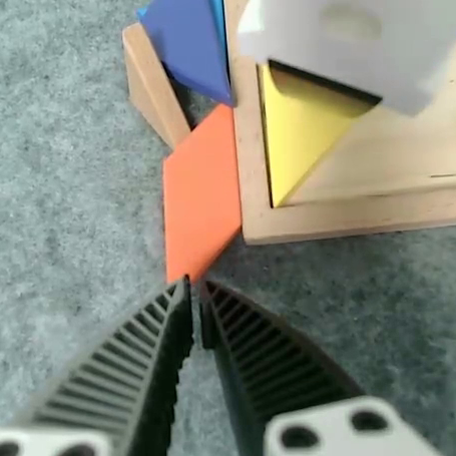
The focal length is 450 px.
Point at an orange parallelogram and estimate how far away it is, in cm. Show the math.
Pixel: (203, 191)
Endpoints: (198, 123), (204, 271)
Size in pixels = sqrt((204 - 198)^2 + (271 - 123)^2) = 148 px
Physical size: about 4.7 cm
Depth = focal length * physical size / size in pixels = 450 * 4.7 / 148 = 14.3 cm
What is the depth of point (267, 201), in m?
0.136
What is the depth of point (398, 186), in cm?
13.5
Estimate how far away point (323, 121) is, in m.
0.135
